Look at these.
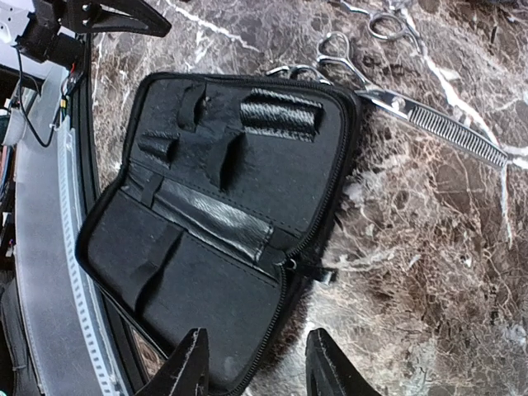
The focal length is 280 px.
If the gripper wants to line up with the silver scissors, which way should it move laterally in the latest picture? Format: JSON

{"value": "right"}

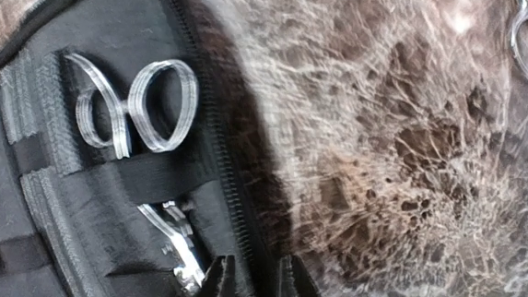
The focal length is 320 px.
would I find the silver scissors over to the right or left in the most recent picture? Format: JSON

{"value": "left"}

